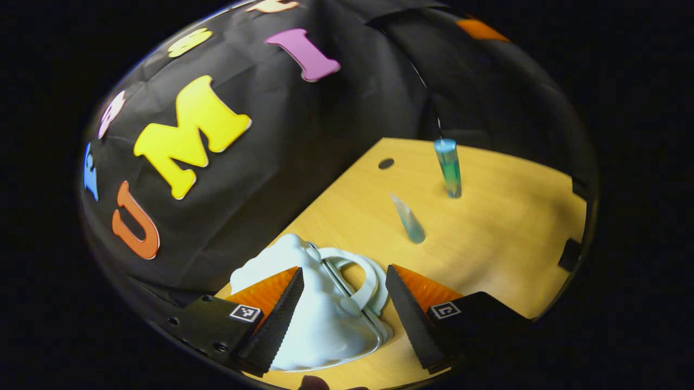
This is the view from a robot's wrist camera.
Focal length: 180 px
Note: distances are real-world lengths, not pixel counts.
distance from the point at (433, 116) to the point at (484, 262) is roughly 713mm
The point at (252, 254) sits 529mm from the camera.
Looking through the camera, the point at (433, 116) is about 630mm away.
Of the point at (271, 183) and the point at (383, 256), the more remote from the camera is the point at (271, 183).
